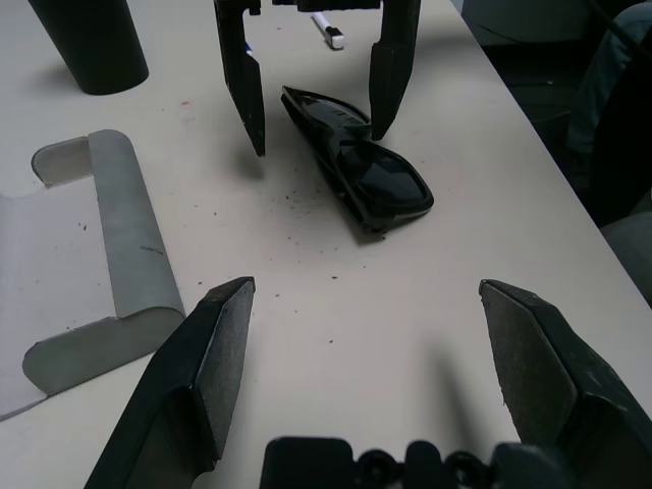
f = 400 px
Q: How much further from the lens than the spot at column 240, row 350 is the spot at column 68, row 442? Reply in plain English.
A: Depth difference is 3.0 cm.
Q: Depth-wise, the spot at column 154, row 159 or the spot at column 252, row 402: which comes first? Reply in plain English.
A: That would be the spot at column 252, row 402.
Q: Tell me the distance from the viewpoint to the spot at column 480, row 124. Reply in plain English.
A: Roughly 25.6 cm from the viewpoint.
Q: At what distance from the camera does the spot at column 263, row 442 appear? Reply in plain English.
A: 13.3 cm from the camera.
Q: Tell me the distance between the spot at column 293, row 159 and the spot at column 154, row 159. Reply in plain English.
A: About 9.3 cm, straight-line.
Q: Depth of the spot at column 293, row 159 from the viewer? Reply in plain English.
A: Estimated at 24.6 cm.
